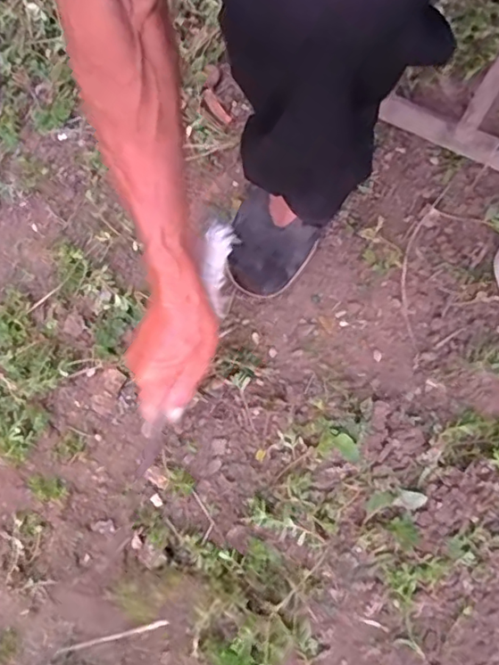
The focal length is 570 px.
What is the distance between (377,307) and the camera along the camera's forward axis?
65.6 centimetres

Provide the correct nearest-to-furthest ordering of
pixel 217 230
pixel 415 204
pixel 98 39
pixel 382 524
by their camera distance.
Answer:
pixel 98 39, pixel 217 230, pixel 382 524, pixel 415 204

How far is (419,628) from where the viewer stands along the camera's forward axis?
583 millimetres

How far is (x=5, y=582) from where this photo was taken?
0.572 metres

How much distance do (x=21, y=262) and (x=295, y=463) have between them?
39.7 cm

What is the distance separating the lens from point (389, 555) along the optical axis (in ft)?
1.920

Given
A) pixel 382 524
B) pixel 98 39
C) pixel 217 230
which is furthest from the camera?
pixel 382 524

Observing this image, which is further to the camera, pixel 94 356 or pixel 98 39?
pixel 94 356

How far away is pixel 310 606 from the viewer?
57.9cm

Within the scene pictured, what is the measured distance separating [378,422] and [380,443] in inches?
0.83

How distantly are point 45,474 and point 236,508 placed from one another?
205 mm

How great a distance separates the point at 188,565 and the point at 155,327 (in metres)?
0.254

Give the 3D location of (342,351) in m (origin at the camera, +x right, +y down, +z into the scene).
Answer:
(0.102, 0.021, 0.644)

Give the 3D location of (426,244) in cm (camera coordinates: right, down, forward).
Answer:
(20.1, -10.2, 66.6)

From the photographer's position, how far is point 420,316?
65.5cm

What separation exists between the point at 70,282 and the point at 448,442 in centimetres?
44.8

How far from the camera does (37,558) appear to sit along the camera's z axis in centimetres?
58.0

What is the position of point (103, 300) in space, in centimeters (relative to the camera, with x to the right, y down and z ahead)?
(-16.9, -3.7, 64.2)

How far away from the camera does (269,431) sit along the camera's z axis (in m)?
0.607

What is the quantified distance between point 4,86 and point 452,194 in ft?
1.874

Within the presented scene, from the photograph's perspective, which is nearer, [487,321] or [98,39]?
[98,39]

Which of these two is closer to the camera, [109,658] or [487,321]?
[109,658]

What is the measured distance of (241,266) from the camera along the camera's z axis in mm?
622
